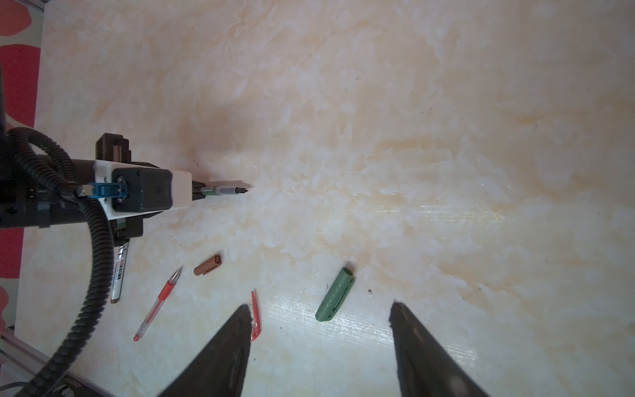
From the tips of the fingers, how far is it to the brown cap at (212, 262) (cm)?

23.9 centimeters.

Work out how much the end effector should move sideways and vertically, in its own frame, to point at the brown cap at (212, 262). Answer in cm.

13.6 centimeters left and 12.0 centimeters down.

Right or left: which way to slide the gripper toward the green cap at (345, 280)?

Right.

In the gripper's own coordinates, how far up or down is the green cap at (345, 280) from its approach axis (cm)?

8.8 centimeters down.

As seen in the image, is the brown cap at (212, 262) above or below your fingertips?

Above.

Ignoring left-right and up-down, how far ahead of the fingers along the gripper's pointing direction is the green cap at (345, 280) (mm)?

97 millimeters.

